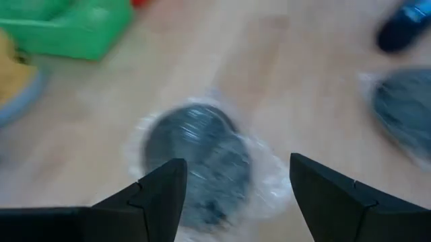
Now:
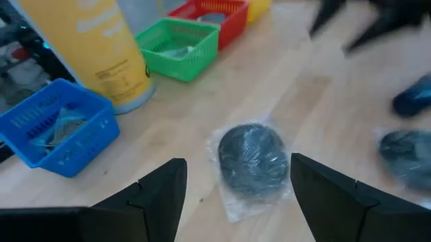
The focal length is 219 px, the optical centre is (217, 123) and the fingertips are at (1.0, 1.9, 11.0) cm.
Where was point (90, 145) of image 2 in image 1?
out of view
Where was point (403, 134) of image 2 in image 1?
[399, 77]
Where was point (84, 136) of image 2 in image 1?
out of view
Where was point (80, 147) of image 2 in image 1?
out of view
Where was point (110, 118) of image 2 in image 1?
out of view
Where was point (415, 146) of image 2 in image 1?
[420, 93]
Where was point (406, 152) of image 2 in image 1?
[408, 102]
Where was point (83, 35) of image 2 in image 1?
out of view
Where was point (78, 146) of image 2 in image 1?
out of view
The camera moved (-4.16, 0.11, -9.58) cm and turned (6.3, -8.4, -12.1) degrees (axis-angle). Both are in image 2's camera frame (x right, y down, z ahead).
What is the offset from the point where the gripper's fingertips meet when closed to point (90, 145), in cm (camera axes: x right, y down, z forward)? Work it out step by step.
In image 1: out of view, so can't triangulate
Depth ≈ 29.8 cm
Right of the camera = (x − centre x) × depth ÷ focal length = (90 − 217) × 29.8 ÷ 219 = -17.3 cm
Down from the camera = (y − centre y) × depth ÷ focal length = (145 − 123) × 29.8 ÷ 219 = 3.0 cm
Offset = (right, down, depth) − fingertips = (-17.3, 3.0, 29.8) − (1.0, 1.9, 11.0) = (-18.3, 1.1, 18.8) cm
Would closing now pinch that exact spot? no
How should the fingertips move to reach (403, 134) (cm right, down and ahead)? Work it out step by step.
In image 1: (399, 77)
Lens distortion: small
Corrected for the turn = (399, 77) rotated by (-6.3, 8.4, 12.1) degrees = (463, 145)
Parallax in x = 463 − 403 = 60 px
Pixels from centre = 463 − 217 = 246 px
Depth = (focal length × move right − pixels from centre × move ahead) ÷ parallax = (219 × (-4.16) − 246 × (-9.58)) ÷ 60 = (-911.04 − (-2356.68)) ÷ 60 = 1445.64 ÷ 60 = 24.1 cm
Right of the camera ≈ 20.8 cm
Down from the camera ≈ 1.2 cm
Offset = (right, down, depth) − fingertips = (20.8, 1.2, 24.1) − (1.0, 1.9, 11.0) = (19.8, -0.7, 13.1) cm
Would closing now pinch that exact spot? no
